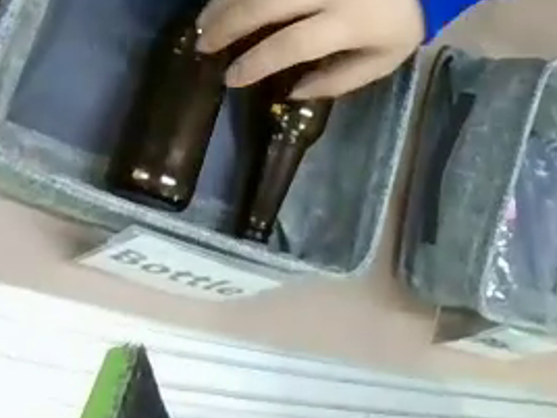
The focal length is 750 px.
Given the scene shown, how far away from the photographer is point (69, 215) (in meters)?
0.45

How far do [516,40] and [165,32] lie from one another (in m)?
0.39

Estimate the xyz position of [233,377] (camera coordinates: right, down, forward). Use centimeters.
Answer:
(-4.4, 16.3, 71.7)

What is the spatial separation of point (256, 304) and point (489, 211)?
19.5cm

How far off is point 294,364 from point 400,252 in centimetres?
18.8

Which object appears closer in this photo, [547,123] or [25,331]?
[25,331]

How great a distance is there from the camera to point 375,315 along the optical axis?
634 millimetres

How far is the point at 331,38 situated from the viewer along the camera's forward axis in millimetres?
409

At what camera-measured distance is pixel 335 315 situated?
1.990 feet

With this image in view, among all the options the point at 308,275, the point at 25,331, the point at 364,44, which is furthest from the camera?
the point at 25,331

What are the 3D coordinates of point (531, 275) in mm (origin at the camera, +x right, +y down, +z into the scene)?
(256, 70, 737)

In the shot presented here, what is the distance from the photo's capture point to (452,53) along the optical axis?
2.156ft

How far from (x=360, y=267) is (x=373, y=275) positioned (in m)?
0.12

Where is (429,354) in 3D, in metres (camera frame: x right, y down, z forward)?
(0.136, 0.134, 0.673)

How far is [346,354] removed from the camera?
0.62 metres

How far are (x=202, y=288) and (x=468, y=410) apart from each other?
544 millimetres

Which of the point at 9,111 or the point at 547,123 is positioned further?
the point at 547,123

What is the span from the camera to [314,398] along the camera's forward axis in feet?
2.54

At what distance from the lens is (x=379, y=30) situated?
41.7 centimetres

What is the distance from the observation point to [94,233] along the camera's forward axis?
1.562ft

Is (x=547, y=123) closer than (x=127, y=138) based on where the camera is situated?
No

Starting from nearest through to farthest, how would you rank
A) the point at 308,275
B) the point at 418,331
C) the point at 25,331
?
the point at 308,275 → the point at 25,331 → the point at 418,331

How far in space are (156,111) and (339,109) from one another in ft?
0.55
